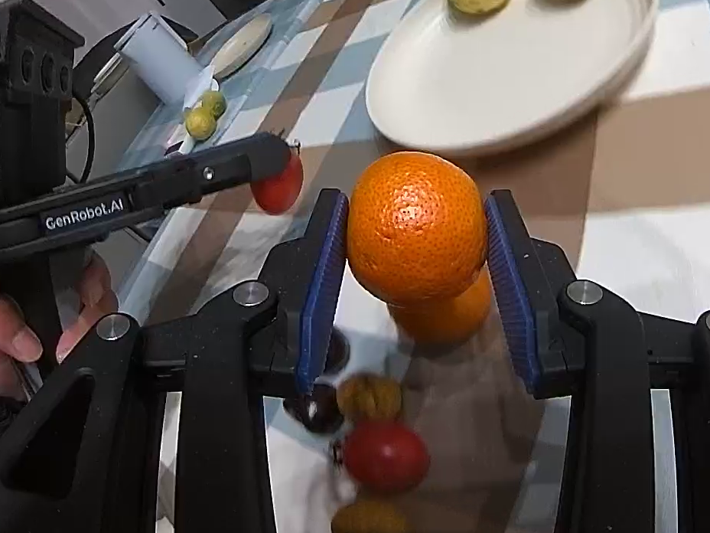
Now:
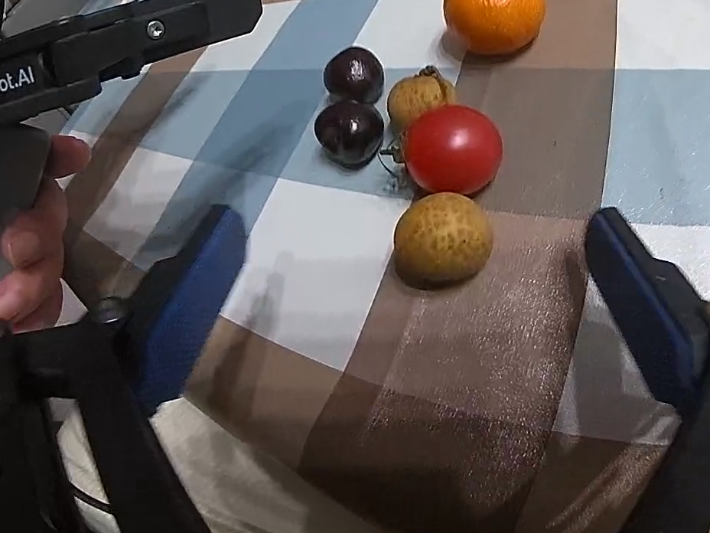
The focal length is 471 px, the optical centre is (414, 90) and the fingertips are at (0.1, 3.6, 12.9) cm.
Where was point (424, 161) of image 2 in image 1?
[361, 466]
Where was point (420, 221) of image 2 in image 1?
[348, 525]
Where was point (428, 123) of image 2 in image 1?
[365, 435]
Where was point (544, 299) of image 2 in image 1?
out of view
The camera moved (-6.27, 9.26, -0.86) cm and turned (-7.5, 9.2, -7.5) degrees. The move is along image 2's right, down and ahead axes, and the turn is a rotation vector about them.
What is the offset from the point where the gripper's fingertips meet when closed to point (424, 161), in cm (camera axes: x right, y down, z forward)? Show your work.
Same point in image 1: (361, 466)
Lens distortion: too large to triangulate
Estimated depth ≈ 14.7 cm
Right of the camera = (x − centre x) × depth / focal length = (424 − 414) × 14.7 / 471 = 0.3 cm
Down from the camera = (y − centre y) × depth / focal length = (161 − 90) × 14.7 / 471 = 2.2 cm
From the fingertips = (right, down, depth) − fingertips = (0.3, 2.2, 14.7) − (0.1, 3.6, 12.9) = (0.2, -1.4, 1.8) cm
Between the fingers? no
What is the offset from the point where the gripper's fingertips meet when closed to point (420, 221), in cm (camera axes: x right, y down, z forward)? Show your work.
Same point in image 1: (348, 525)
Lens distortion: too large to triangulate
Estimated depth ≈ 12.9 cm
Right of the camera = (x − centre x) × depth / focal length = (420 − 414) × 12.9 / 471 = 0.2 cm
Down from the camera = (y − centre y) × depth / focal length = (221 − 90) × 12.9 / 471 = 3.6 cm
From the fingertips = (right, down, depth) − fingertips = (0.2, 3.6, 12.9) − (0.1, 3.6, 12.9) = (0.1, 0.0, 0.0) cm
Between the fingers? yes
